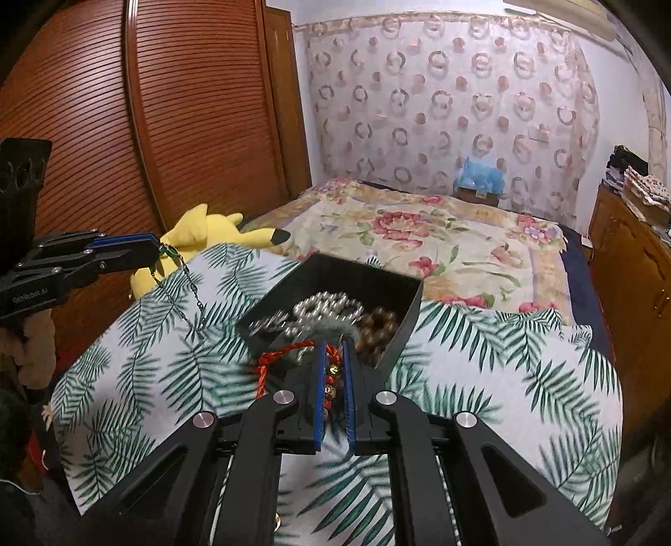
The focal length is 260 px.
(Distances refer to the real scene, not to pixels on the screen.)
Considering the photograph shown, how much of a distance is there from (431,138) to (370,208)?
988mm

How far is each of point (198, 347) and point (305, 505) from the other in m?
0.21

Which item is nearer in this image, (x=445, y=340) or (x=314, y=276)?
(x=445, y=340)

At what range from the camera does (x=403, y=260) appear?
0.84 m

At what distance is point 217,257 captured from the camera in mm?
429

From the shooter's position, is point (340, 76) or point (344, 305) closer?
point (344, 305)

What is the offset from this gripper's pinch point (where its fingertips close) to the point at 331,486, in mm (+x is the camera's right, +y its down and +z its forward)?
(-4, 116, 21)

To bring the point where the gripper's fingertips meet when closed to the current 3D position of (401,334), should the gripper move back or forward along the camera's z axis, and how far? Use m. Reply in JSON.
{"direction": "forward", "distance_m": 0.076}

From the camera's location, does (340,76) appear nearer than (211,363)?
No

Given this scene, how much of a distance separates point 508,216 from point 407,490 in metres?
1.36

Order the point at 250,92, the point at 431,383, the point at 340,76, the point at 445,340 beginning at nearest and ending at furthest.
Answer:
the point at 431,383, the point at 445,340, the point at 250,92, the point at 340,76

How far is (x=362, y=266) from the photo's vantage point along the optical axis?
0.865ft

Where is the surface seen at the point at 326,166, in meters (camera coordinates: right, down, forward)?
(-0.075, -1.078, 2.228)

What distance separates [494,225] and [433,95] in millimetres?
1164

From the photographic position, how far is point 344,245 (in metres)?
0.95

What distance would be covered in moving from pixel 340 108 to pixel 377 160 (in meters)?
0.55

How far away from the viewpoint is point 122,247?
0.387ft

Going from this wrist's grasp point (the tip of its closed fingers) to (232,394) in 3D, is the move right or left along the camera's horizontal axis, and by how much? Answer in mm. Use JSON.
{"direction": "left", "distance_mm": 100}

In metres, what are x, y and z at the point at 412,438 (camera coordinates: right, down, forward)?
(0.022, 0.043, 0.061)

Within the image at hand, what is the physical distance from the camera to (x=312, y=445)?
2.62 inches

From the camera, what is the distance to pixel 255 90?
3.173ft

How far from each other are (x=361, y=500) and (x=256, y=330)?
166 millimetres

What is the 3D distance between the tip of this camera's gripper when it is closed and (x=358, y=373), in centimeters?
3.6

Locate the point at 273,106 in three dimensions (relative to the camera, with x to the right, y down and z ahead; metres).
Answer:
(-0.317, -0.920, 1.091)

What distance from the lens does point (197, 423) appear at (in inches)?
2.42

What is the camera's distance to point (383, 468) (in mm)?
157

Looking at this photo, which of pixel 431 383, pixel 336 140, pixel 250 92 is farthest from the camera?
pixel 336 140
